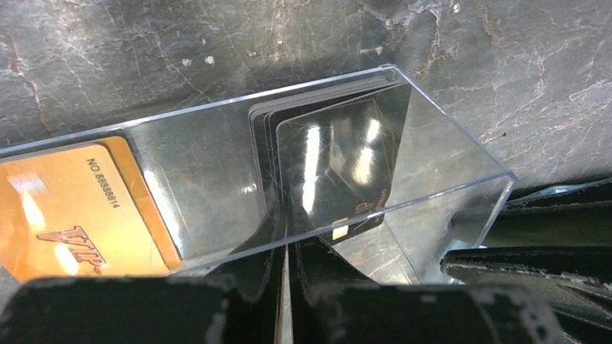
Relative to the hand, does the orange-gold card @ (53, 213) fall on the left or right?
left
